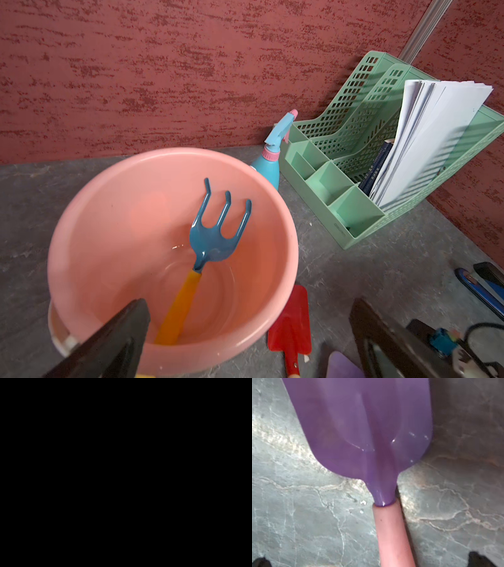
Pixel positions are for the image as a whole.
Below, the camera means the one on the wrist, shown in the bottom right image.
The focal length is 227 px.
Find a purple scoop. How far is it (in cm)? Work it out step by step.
Position in the image: (356, 391)
Endpoints: (302, 429), (429, 387)
Apparent size = √((429 - 302)² + (429 - 387)²) = 134 px
Real size ≈ 7.1 cm
Depth = focal length × real size / apparent size = 227 × 7.1 / 134 = 12.0 cm
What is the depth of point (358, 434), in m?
0.137
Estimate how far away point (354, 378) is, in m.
0.122
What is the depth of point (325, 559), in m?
0.167
